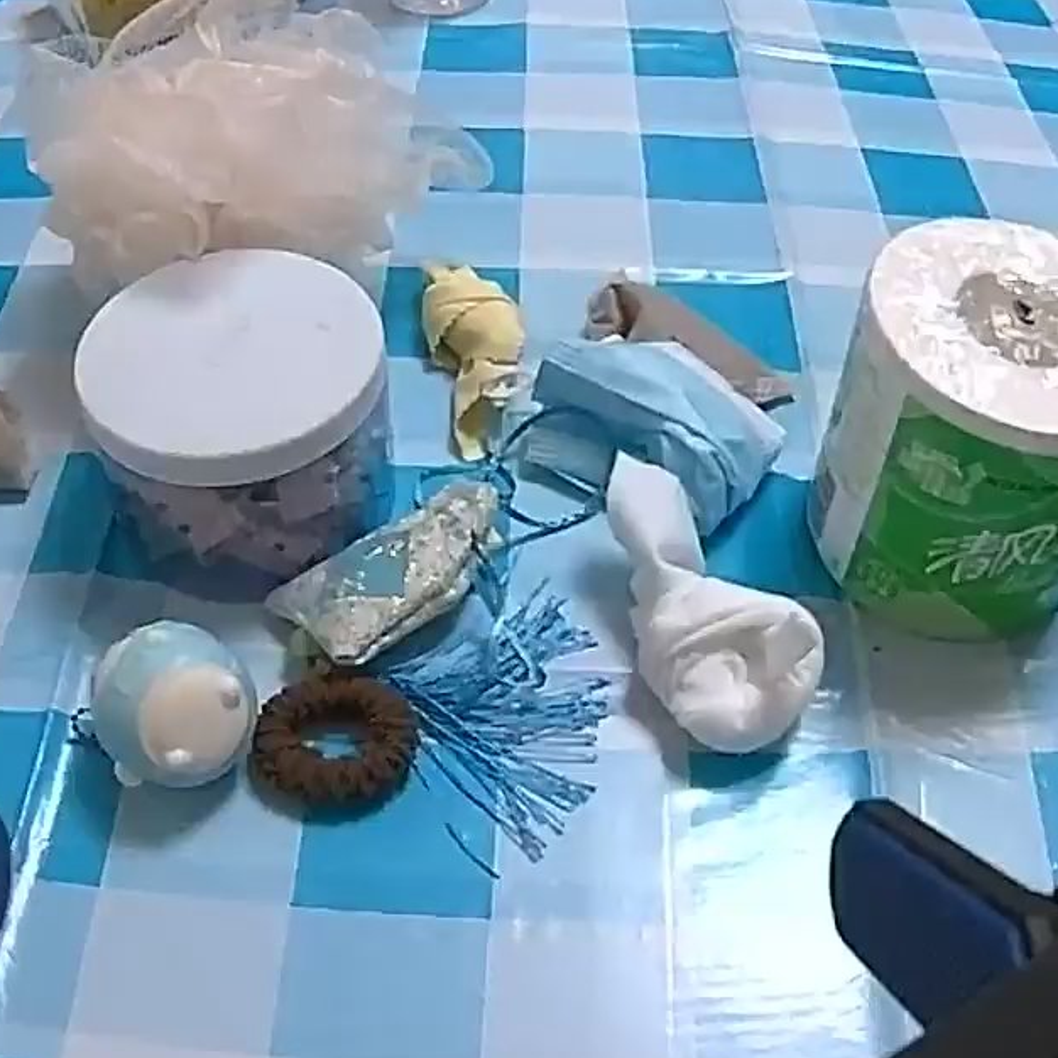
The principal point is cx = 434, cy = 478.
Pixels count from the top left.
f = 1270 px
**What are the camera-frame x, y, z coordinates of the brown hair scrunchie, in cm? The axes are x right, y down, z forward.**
(-2.3, 5.8, 36.3)

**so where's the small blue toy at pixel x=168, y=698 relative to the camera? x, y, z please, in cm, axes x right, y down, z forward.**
(-6.9, 5.1, 33.0)

